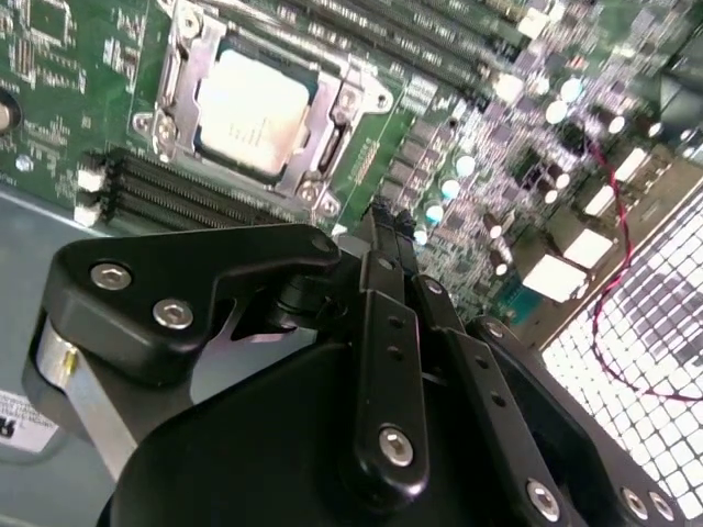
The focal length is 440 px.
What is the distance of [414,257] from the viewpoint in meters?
0.138

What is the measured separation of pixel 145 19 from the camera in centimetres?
17.5

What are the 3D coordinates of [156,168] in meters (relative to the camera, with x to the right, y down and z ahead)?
(-0.092, -0.044, 0.207)

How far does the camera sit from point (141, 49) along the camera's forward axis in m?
0.182

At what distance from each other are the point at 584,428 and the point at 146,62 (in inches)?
8.05

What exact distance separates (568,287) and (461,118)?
0.289ft

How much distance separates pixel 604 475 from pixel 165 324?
83 millimetres

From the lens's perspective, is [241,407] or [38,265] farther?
[38,265]

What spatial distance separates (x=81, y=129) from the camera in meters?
0.203

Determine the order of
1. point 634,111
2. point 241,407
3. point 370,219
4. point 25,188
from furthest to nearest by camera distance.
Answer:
point 25,188 → point 634,111 → point 370,219 → point 241,407

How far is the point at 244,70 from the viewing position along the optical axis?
176mm

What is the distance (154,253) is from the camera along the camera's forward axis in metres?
0.081

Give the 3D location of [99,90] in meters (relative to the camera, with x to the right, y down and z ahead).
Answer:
(-0.112, -0.076, 0.192)

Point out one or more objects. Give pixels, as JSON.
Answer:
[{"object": "thin silver window-frame cpu cover", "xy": [176, 88]}]

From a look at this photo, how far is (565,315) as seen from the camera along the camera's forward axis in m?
0.198

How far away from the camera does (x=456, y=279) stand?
0.758 feet

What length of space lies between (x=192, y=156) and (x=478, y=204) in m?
0.135

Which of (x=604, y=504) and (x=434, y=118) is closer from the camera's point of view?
(x=604, y=504)
